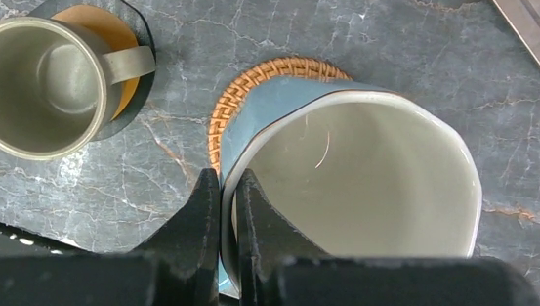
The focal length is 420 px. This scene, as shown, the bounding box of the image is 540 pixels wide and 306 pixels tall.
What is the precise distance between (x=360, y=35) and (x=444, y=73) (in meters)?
0.054

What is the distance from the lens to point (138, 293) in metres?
0.032

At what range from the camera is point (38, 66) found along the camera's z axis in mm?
221

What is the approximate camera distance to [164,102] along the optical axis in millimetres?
242

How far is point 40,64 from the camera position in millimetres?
222

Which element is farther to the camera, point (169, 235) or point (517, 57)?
point (517, 57)

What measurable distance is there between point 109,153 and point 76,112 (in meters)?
0.032

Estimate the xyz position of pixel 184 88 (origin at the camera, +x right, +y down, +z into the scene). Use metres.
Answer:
(-0.050, -0.038, 0.240)

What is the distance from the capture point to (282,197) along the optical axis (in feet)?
0.643

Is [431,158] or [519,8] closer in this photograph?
[431,158]

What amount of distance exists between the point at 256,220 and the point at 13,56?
6.72 inches

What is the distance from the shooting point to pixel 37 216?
10.18 inches

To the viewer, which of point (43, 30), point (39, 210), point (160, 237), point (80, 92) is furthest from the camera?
point (39, 210)

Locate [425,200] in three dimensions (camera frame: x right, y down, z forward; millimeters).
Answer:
(56, 17, 159)

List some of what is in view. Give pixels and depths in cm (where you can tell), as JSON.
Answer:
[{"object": "grey-olive cup", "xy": [33, 84], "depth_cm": 22.0}, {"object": "black-and-yellow coaster", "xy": [117, 30], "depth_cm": 22.5}, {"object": "light blue cup", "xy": [355, 177], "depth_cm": 18.6}, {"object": "woven tan coaster", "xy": [243, 89]}]

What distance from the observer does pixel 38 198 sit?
255 millimetres

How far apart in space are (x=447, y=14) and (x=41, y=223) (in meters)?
0.274

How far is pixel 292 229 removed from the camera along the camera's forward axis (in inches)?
3.67
